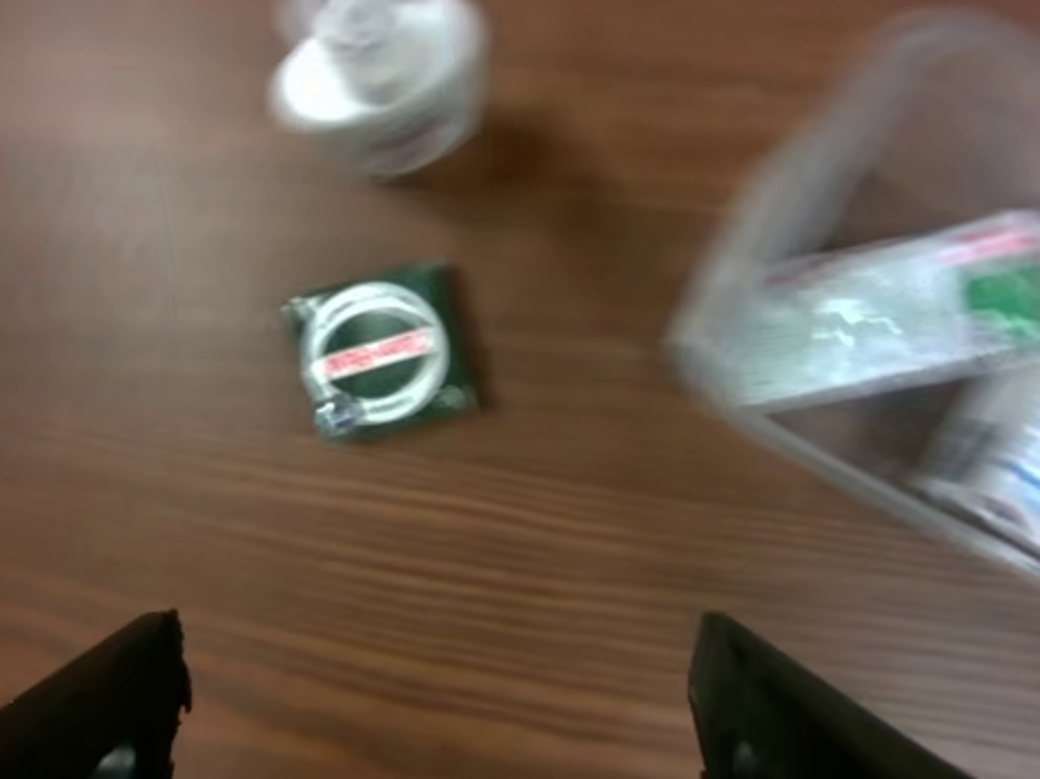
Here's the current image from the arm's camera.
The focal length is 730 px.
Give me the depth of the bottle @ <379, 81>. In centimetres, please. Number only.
20.6
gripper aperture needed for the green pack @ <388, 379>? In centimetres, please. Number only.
6.6
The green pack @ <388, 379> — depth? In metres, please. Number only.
0.294
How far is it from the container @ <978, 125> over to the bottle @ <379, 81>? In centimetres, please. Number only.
25.7
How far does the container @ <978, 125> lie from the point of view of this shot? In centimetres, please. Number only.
29.6
